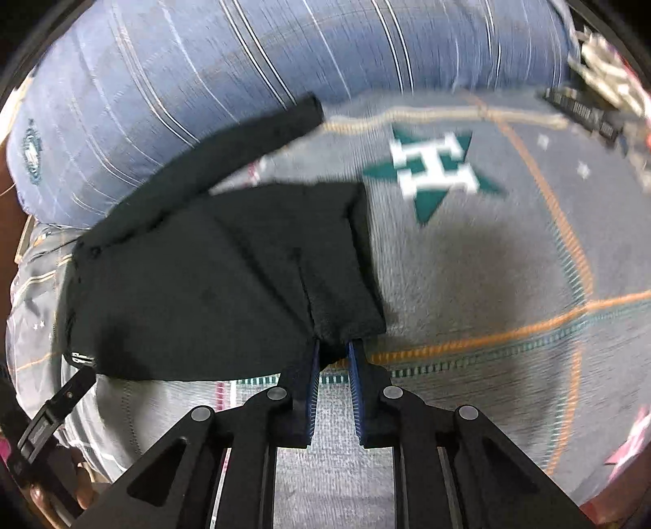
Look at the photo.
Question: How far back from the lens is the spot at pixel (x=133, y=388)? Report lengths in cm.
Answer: The depth is 16.9 centimeters.

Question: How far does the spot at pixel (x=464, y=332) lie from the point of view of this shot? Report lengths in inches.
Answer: It's about 4.8 inches away.

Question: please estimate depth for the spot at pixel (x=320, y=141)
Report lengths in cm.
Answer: Close to 20.1 centimeters.

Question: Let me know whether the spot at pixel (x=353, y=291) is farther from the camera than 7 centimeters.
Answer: yes

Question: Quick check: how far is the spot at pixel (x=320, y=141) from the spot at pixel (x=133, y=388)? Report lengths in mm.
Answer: Just about 295 millimeters.

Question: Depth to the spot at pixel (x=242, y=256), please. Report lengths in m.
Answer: The camera is 0.171 meters from the spot at pixel (x=242, y=256).

